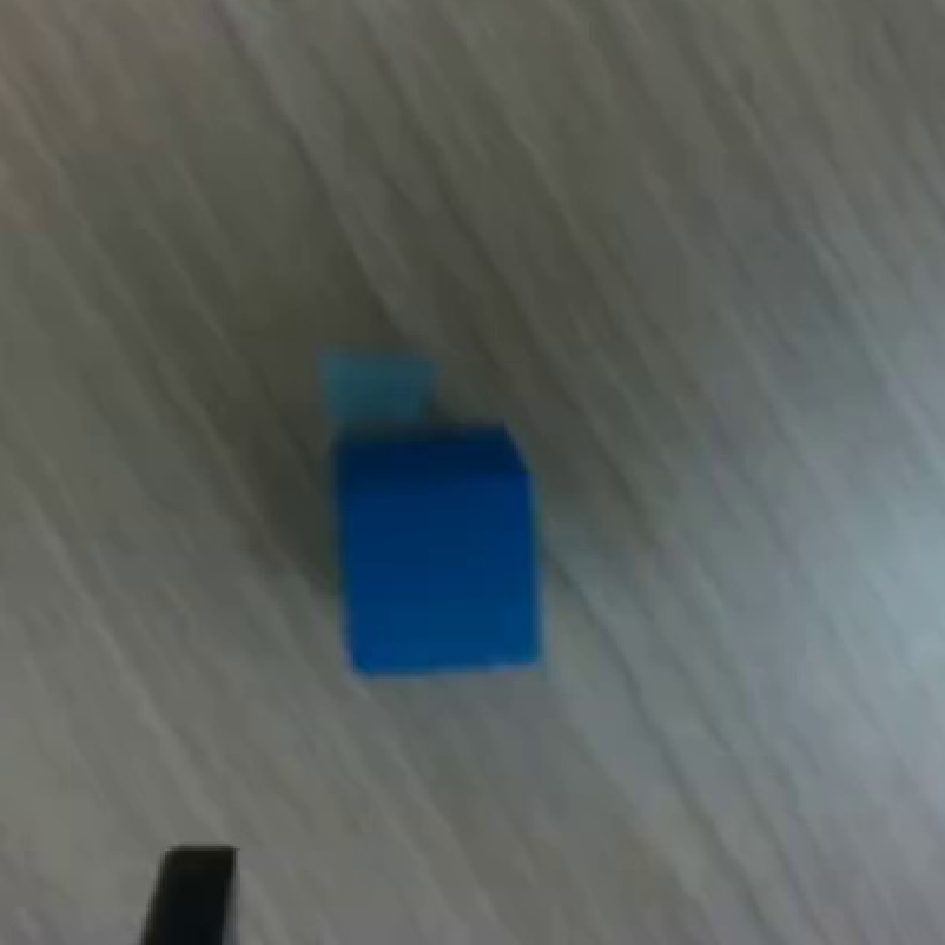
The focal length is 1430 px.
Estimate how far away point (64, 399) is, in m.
0.206
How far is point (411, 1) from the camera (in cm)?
19.6
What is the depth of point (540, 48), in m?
0.198
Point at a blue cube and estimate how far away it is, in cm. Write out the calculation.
Location: (434, 507)
Edge pixels: (342, 557), (533, 544)
Size in pixels = √((533 - 342)² + (557 - 544)²) = 191 px
True size ≈ 2.4 cm
Distance = focal length × true size / size in pixels = 1430 × 2.4 / 191 = 18.0 cm
